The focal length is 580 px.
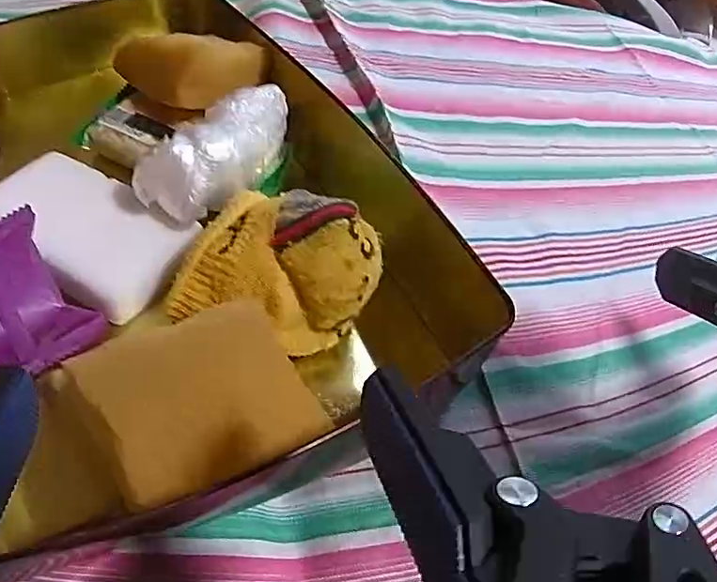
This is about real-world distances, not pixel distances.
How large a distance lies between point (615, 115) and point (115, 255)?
1.352 feet

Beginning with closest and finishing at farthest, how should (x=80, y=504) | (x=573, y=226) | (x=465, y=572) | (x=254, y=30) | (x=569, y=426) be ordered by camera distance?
(x=465, y=572)
(x=80, y=504)
(x=569, y=426)
(x=254, y=30)
(x=573, y=226)

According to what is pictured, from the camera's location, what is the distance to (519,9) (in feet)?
1.69

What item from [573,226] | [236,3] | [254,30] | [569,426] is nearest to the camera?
[569,426]

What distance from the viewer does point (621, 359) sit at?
278mm

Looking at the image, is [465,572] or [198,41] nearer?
[465,572]

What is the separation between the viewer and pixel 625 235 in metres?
0.34

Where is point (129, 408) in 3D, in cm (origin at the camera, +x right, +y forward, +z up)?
(-6.3, 15.1, -3.5)

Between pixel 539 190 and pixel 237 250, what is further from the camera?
pixel 539 190

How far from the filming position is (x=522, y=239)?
31.3 centimetres

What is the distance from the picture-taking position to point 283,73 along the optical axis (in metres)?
0.28

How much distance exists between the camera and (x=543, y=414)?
24.4 cm

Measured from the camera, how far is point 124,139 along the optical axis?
0.855ft

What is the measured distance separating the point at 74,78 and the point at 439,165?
226 mm

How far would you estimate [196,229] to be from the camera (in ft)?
0.76

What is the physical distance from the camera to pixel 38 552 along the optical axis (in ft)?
0.41

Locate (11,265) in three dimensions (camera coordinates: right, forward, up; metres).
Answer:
(-0.123, 0.180, 0.007)

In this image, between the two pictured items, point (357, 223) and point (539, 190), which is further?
point (539, 190)

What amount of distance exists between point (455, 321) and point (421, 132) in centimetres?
15.9

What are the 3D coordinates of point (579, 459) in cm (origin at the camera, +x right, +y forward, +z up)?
(10.0, 23.6, -7.4)

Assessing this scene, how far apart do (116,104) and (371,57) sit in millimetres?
192

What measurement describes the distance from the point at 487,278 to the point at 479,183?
13.8 cm
